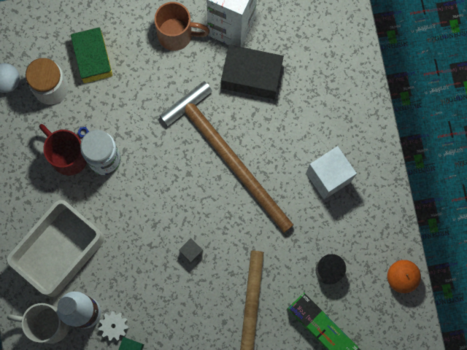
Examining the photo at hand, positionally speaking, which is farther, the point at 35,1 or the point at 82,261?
the point at 35,1

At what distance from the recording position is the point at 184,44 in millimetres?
2014

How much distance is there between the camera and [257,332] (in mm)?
1934

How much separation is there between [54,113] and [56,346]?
447 mm

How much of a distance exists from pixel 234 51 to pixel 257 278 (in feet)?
1.417

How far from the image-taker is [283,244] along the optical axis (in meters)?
1.964

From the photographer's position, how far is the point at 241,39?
6.446ft

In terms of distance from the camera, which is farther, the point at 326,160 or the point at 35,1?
the point at 35,1

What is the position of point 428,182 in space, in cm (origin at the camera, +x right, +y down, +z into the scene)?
(50.2, 2.0, 266.0)

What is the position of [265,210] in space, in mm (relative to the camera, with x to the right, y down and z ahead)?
(60, 67, 1961)

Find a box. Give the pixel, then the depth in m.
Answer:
(251,71), 1.961 m

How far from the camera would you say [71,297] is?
5.618 feet

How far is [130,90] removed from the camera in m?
2.015

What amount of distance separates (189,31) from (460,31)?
102.6 centimetres

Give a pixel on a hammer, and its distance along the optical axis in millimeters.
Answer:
[224, 150], 1970 millimeters

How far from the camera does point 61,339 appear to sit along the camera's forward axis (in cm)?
192.1

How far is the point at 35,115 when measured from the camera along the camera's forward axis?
200.4 cm

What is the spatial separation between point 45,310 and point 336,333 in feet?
1.778
